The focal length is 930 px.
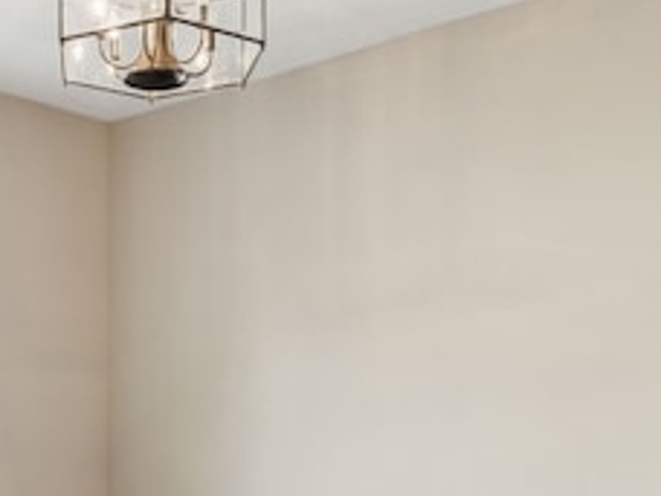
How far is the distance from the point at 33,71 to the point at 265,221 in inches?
48.9

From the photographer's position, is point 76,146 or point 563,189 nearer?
point 563,189

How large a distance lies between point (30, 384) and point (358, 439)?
1.62 meters

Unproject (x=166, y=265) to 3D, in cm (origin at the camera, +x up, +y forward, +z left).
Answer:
(-8, 466, 82)

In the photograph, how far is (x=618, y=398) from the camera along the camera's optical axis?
3464 millimetres

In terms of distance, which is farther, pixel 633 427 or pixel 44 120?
pixel 44 120

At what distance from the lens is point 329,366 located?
4111mm

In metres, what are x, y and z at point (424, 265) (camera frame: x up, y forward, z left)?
(-0.08, 3.93, -0.35)

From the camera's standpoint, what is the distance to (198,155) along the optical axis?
4625 mm

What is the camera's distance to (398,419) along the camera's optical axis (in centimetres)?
390

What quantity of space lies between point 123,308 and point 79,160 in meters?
0.80

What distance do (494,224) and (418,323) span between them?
472mm

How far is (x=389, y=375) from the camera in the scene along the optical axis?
395cm

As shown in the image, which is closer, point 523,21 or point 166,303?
point 523,21

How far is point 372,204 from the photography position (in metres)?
4.09

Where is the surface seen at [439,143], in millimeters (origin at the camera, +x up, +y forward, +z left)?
(392, 3966, -398)

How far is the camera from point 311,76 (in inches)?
170

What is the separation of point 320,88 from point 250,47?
369mm

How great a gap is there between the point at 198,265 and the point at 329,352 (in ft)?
2.82

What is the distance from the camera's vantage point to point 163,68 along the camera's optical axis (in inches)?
86.9

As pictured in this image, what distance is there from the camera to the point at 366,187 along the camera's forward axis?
411cm
